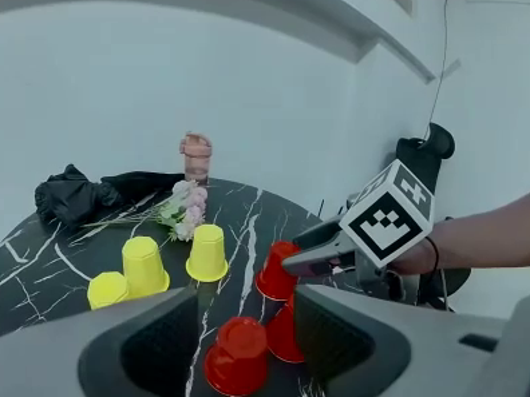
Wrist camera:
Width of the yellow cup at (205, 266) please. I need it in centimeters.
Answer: 5.4 cm
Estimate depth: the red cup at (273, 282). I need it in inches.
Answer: 11.6 in
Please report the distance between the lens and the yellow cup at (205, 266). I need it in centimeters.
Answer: 31.2 cm
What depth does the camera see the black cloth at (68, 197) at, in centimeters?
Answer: 36.1 cm
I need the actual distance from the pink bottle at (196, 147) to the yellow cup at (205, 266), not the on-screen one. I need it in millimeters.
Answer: 366 mm
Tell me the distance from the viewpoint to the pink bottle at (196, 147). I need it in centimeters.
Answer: 57.1 cm
